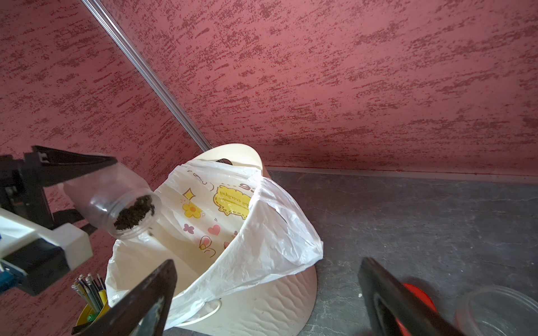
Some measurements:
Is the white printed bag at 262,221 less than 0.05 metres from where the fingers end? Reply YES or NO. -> NO
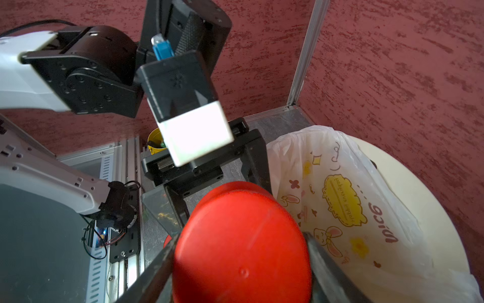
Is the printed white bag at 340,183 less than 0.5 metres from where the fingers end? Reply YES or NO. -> YES
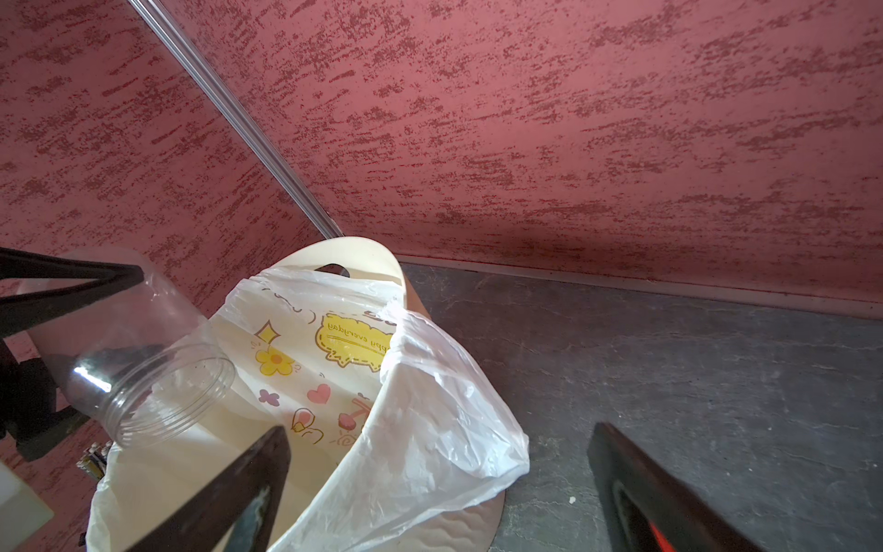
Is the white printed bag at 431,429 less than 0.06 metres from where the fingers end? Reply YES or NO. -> NO
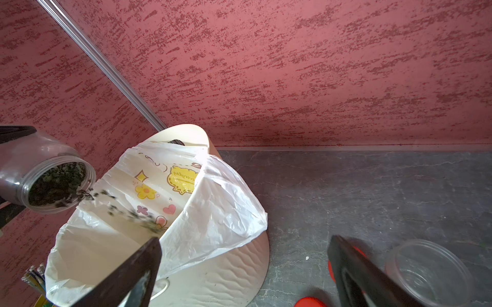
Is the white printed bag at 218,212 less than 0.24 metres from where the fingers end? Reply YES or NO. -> YES
